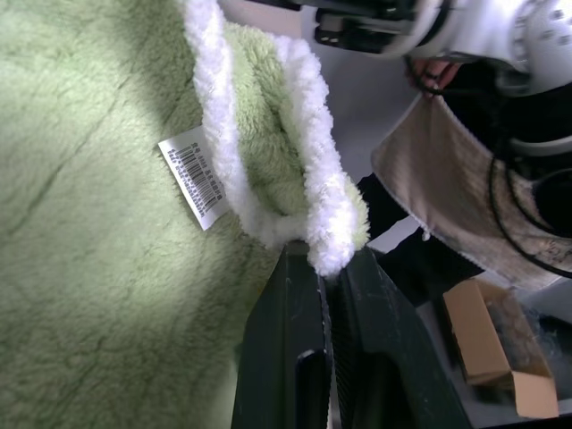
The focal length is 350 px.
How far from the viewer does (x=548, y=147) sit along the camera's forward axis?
0.814ft

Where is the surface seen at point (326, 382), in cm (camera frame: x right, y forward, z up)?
(0.7, 6.3, -3.0)

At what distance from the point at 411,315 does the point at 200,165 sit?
0.230 feet

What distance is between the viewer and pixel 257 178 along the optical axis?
0.095 meters

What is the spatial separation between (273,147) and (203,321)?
1.93 inches

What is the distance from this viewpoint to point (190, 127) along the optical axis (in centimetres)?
10.4

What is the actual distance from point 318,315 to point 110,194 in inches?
2.36

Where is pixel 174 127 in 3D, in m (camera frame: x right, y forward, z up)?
(-0.032, 0.102, 0.026)

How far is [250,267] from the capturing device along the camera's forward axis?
0.100 m

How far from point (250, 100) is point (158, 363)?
2.70 inches

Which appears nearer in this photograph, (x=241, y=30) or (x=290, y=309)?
(x=290, y=309)

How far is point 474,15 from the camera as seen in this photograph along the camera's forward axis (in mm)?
201

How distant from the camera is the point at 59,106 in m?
0.086

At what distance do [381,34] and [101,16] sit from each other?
14.1 centimetres

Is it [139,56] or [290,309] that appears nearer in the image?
[290,309]

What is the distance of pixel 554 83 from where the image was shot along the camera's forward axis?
8.64 inches

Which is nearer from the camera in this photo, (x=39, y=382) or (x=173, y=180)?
(x=39, y=382)

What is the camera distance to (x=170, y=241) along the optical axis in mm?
94

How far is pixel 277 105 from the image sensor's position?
9.4cm

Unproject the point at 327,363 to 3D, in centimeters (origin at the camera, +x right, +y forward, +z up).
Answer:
(0.7, 6.2, -2.6)
